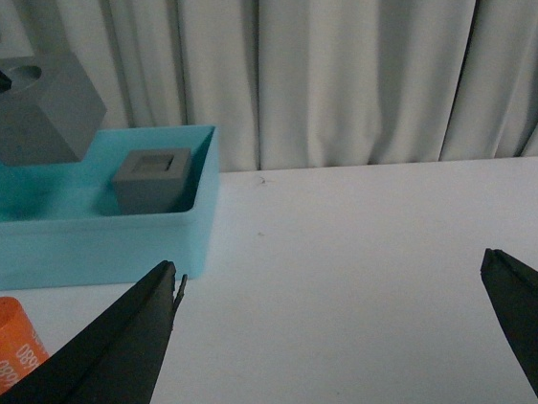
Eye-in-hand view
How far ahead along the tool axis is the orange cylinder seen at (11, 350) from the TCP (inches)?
Roughly 4.9 inches.
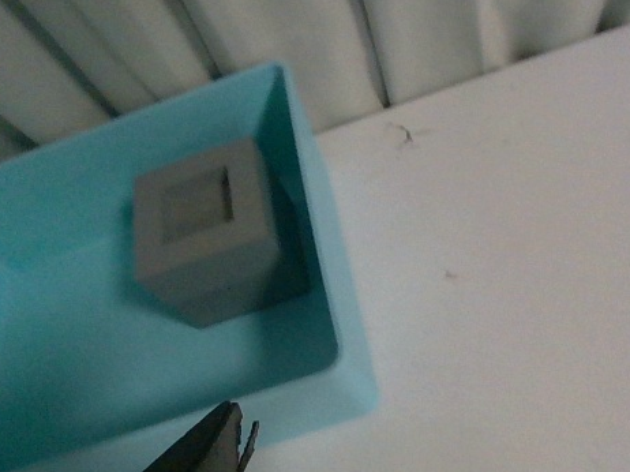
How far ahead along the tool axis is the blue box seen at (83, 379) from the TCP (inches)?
Roughly 9.8 inches.
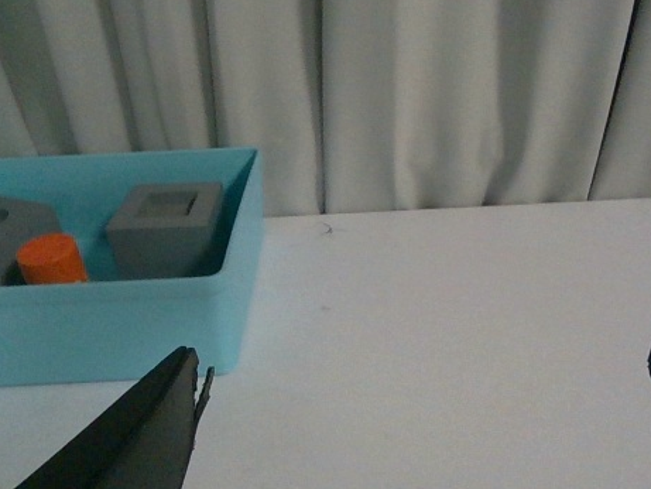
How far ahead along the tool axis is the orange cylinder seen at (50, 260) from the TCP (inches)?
Roughly 12.1 inches.
